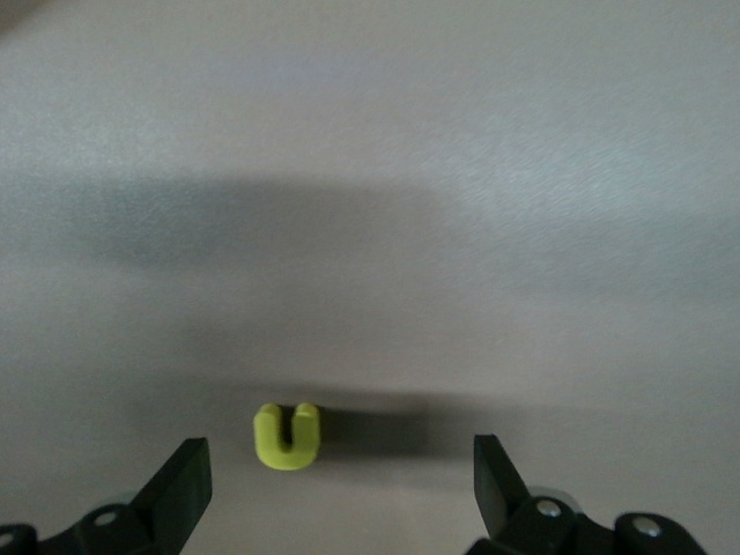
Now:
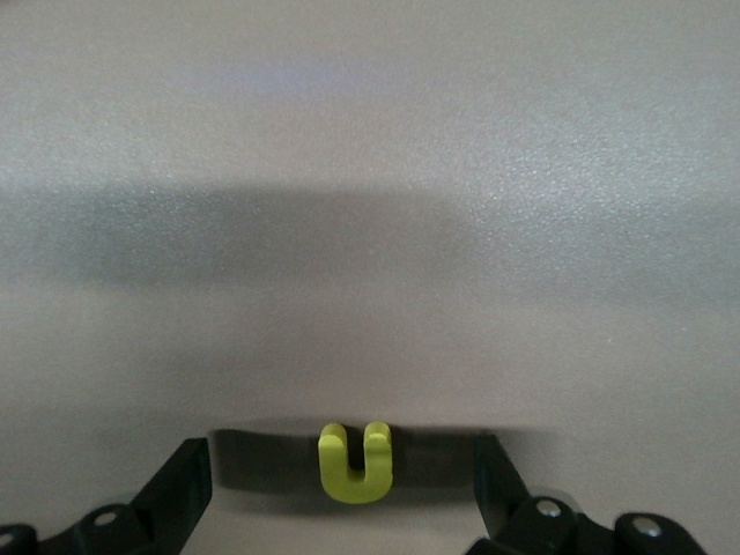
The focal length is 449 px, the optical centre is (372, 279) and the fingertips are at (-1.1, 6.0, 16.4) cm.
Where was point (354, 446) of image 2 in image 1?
[287, 423]
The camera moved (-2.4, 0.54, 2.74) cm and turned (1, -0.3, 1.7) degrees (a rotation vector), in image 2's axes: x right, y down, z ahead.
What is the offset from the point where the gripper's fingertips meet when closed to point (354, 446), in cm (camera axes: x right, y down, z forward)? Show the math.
Match in image 1: (287, 423)
Lens distortion: small
With the camera's turn undone = (287, 423) rotated by (-1, 0.3, -1.7) degrees = (293, 434)
Parallax in x = 293 - 354 = -61 px
Pixels from centre = 293 - 372 = -79 px
Depth = (focal length * move right - pixels from centre * move ahead) / parallax = (449 * (-2.4) - (-79) * 2.74) / (-61) = (-1077.6 - (-216.46)) / (-61) = -861.14 / (-61) = 14.1 cm
Right of the camera = (x - centre x) * depth / focal length = (354 - 372) * 14.1 / 449 = -0.6 cm
Down from the camera = (y - centre y) * depth / focal length = (446 - 279) * 14.1 / 449 = 5.2 cm
Offset = (right, down, depth) - fingertips = (-0.6, 5.2, 14.1) - (-1.1, 6.0, 16.4) = (0.5, -0.8, -2.3) cm
Between the fingers? yes
